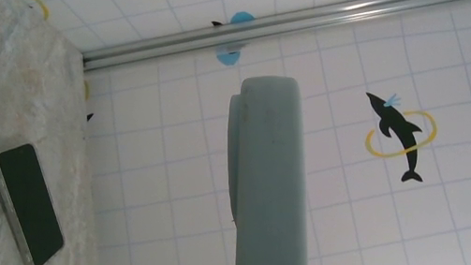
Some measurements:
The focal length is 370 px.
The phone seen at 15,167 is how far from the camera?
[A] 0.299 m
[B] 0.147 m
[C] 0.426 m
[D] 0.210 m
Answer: [C] 0.426 m
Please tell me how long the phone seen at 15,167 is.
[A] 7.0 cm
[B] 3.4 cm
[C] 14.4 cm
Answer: [C] 14.4 cm
